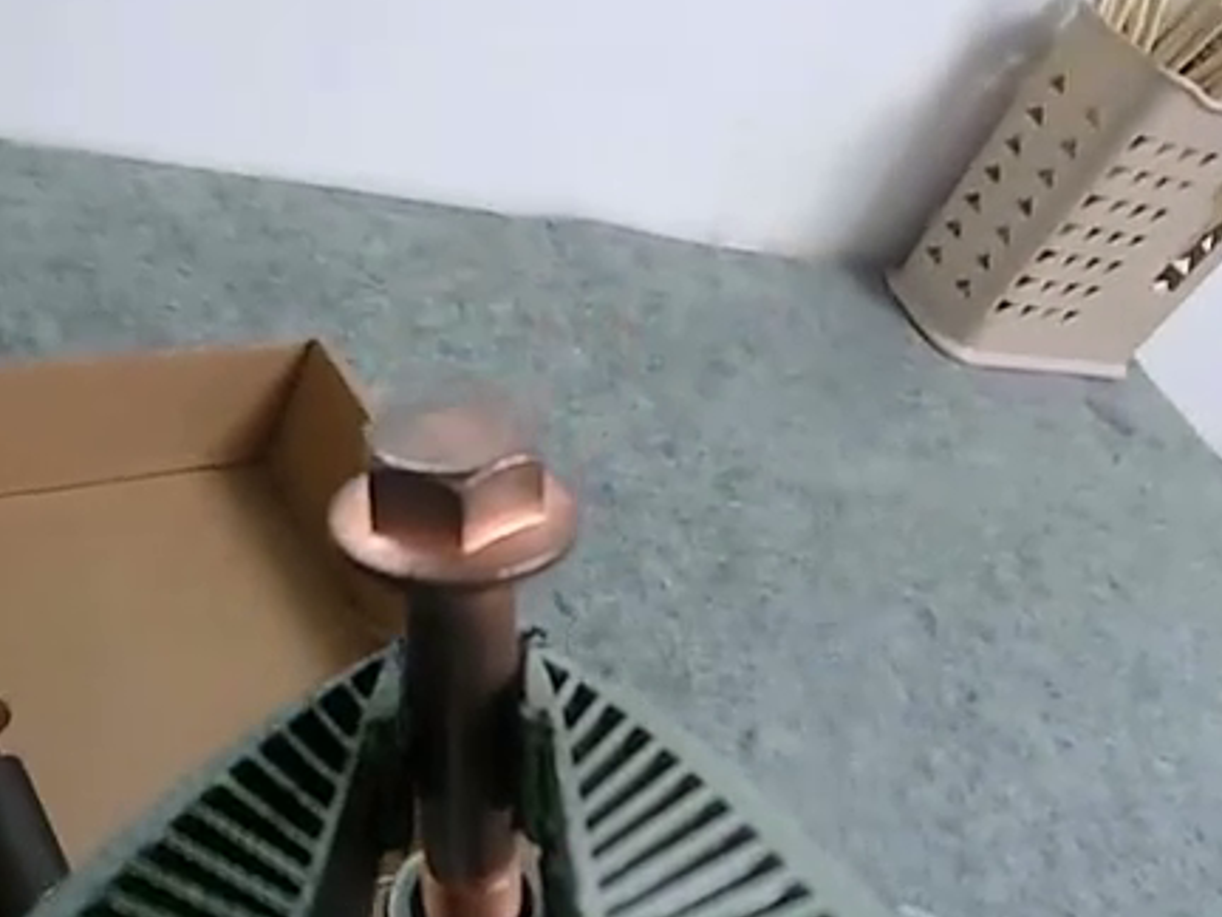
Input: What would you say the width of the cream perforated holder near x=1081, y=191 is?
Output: 15.4 cm.
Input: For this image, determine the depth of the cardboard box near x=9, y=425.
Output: 32.4 cm.
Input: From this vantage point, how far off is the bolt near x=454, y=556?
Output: 10.8 cm.
